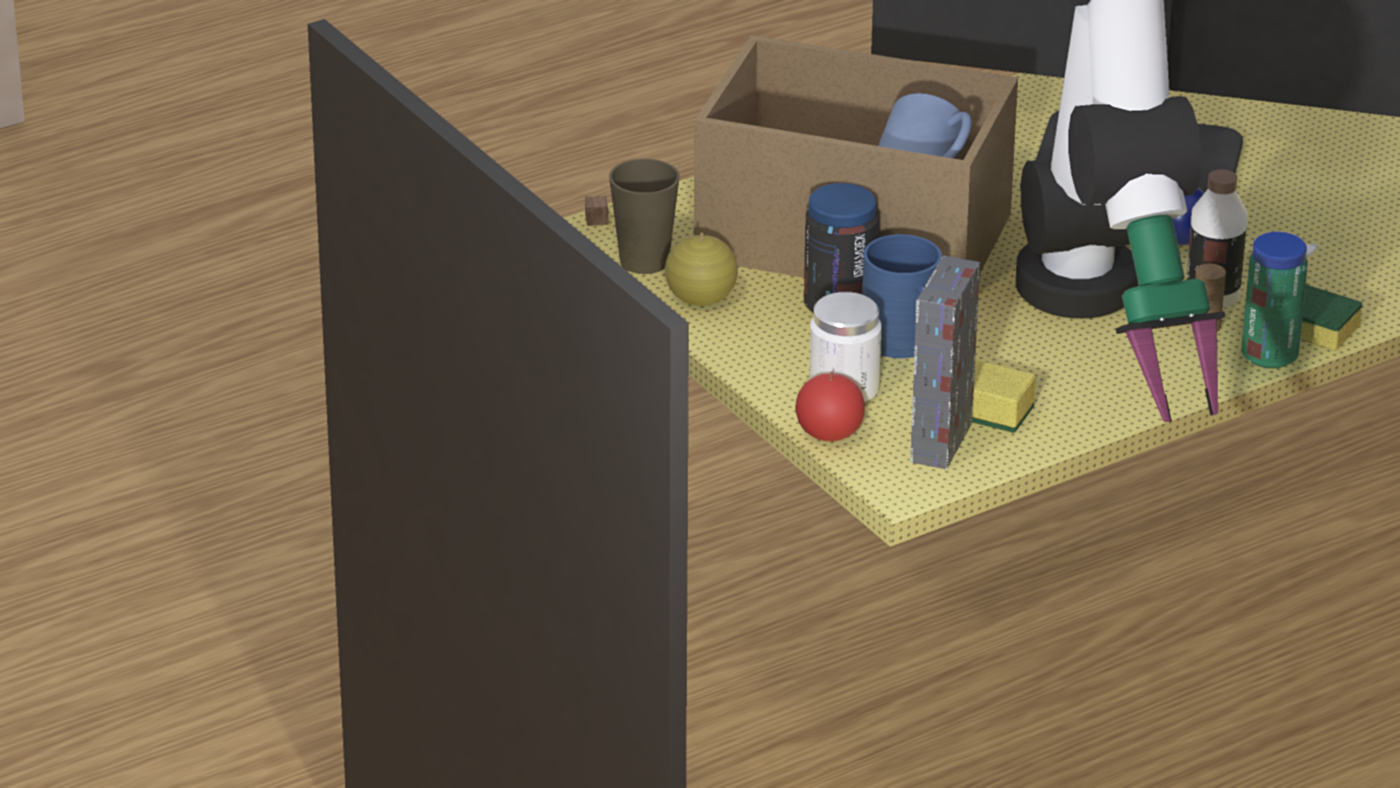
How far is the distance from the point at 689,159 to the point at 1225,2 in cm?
175.5

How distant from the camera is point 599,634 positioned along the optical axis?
13.680ft

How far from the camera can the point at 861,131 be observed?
182.68 inches

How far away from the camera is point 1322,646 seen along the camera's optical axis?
17.268ft

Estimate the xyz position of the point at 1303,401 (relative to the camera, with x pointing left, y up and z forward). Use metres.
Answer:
(-0.814, -0.010, 5.729)

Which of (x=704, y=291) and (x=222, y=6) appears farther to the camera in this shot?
(x=222, y=6)

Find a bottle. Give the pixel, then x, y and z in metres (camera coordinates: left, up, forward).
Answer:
(1219,232), at (-0.542, 0.169, 4.436)

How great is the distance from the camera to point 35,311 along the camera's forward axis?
232.27 inches

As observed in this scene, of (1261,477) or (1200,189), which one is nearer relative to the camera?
(1200,189)

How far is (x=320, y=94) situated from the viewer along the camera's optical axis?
4.360 meters

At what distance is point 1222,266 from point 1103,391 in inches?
8.56

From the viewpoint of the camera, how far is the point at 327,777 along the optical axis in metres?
5.032

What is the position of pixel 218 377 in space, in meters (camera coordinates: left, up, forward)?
(0.653, 0.022, 5.761)

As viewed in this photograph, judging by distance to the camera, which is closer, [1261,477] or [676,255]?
[676,255]

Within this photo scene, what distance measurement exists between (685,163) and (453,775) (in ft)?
6.046

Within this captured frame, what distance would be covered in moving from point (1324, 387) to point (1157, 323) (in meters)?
1.672

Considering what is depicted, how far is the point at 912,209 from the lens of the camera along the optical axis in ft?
14.581

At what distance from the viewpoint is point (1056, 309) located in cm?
446.3
